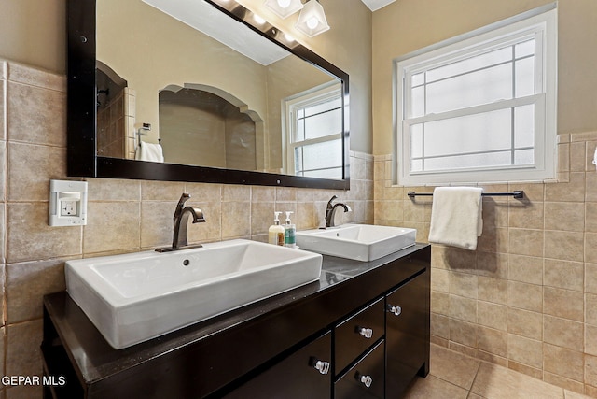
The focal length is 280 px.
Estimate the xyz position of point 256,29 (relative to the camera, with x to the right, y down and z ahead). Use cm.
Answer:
(-20, -80, 133)

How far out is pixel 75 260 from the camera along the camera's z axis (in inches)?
31.7

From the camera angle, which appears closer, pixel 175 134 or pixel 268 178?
pixel 175 134

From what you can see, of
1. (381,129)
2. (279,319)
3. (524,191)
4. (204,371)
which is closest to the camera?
(204,371)

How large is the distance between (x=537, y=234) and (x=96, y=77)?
2123 mm

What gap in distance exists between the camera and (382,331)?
112cm

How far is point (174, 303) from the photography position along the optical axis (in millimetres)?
541

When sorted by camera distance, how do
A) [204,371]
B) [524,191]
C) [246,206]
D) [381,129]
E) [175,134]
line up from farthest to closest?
[381,129] → [524,191] → [246,206] → [175,134] → [204,371]

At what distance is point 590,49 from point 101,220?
2294mm

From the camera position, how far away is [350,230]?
5.57 feet

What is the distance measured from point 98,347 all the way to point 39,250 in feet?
1.48

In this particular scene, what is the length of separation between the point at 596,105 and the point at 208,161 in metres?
1.88

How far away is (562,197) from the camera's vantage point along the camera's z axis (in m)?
1.48

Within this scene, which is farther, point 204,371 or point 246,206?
point 246,206

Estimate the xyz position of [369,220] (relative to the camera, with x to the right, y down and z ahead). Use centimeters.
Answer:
(54, 16, 215)

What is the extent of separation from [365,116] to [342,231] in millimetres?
960

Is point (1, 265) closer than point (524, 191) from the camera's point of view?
Yes

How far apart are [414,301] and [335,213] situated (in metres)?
0.63

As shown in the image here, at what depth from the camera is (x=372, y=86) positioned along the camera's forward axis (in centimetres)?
220

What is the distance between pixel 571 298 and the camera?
1.47 m

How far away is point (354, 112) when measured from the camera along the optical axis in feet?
6.48

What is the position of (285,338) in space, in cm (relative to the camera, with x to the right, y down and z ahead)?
(-3, 34, 70)

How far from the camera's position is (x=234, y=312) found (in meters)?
0.64
